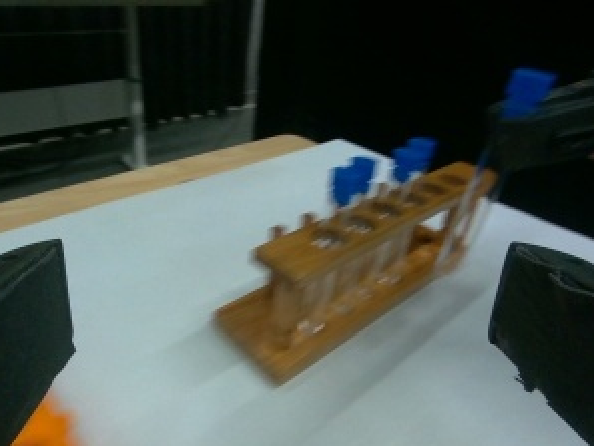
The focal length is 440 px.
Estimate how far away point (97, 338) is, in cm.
29.5
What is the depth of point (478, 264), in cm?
39.7
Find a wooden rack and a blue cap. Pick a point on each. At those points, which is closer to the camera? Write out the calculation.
Wooden rack: at (332, 296), depth ≈ 29.3 cm
Blue cap: at (526, 89), depth ≈ 19.3 cm
Depths: 19.3 < 29.3
Closer: blue cap
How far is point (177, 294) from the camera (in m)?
0.338
